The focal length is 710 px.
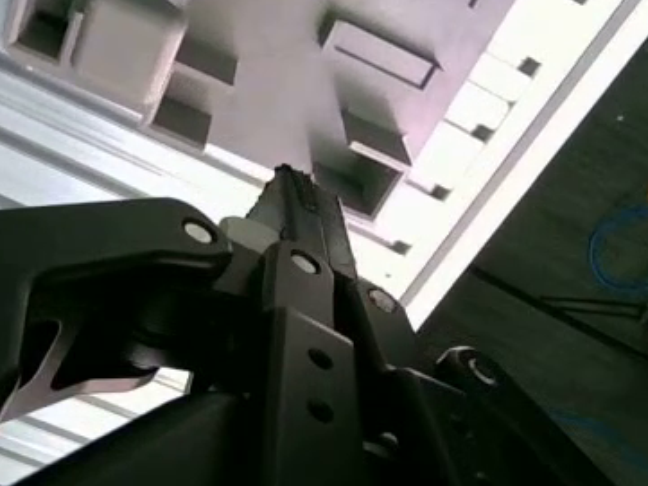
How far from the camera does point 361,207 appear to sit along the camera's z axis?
36.4 centimetres

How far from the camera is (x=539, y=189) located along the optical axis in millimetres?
1349

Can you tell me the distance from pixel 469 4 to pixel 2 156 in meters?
0.25

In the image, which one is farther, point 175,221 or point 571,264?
point 571,264

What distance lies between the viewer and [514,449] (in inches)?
4.43

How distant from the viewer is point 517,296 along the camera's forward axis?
4.617 ft

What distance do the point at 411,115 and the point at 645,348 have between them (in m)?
1.30

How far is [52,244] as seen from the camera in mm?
94

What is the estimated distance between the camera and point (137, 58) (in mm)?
209

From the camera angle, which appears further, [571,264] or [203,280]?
[571,264]

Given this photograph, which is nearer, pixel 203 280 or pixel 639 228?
pixel 203 280

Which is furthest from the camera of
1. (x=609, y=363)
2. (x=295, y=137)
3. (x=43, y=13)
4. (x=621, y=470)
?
(x=621, y=470)

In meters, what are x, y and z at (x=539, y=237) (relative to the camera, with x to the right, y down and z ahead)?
(0.406, -0.009, 1.407)

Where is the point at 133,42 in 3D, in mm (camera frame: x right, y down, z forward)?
(-56, -60, 207)

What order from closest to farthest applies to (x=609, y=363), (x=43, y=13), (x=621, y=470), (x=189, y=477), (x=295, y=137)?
(x=189, y=477), (x=43, y=13), (x=295, y=137), (x=609, y=363), (x=621, y=470)

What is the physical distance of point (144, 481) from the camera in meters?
0.07

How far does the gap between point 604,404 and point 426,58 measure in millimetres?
1443

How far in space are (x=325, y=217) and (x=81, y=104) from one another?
25.5cm

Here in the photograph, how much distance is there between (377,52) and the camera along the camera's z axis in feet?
1.13

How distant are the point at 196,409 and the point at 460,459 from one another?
0.109 ft

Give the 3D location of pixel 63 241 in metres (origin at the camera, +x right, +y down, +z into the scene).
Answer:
(-0.036, 0.000, 0.096)

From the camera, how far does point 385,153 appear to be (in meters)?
0.34

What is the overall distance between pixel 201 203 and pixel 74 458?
333 mm
